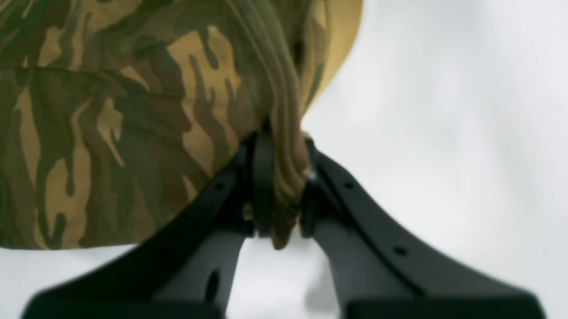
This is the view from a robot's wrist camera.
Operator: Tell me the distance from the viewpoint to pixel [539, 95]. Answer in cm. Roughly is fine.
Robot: 10 centimetres
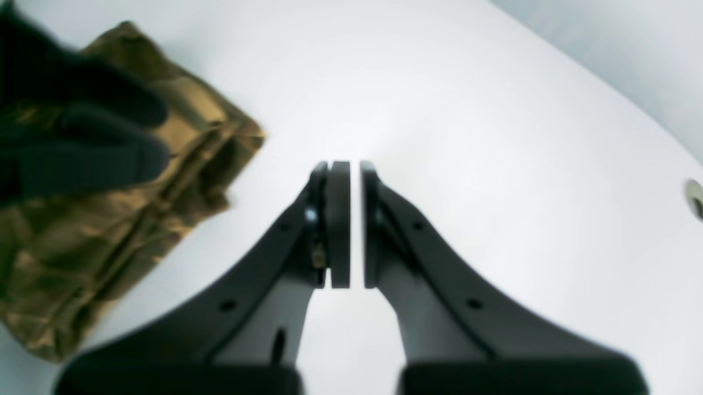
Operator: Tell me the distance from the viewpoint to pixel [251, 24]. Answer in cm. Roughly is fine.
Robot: 36 centimetres
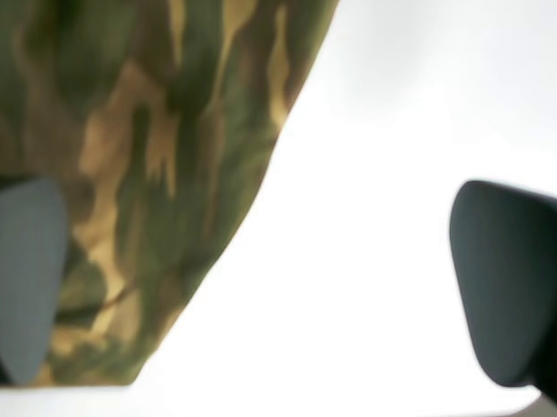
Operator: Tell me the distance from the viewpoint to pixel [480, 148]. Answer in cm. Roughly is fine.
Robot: 26 centimetres
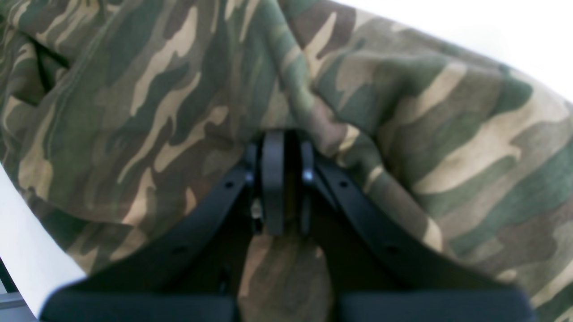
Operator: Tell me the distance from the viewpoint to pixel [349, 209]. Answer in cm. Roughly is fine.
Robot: 7 centimetres
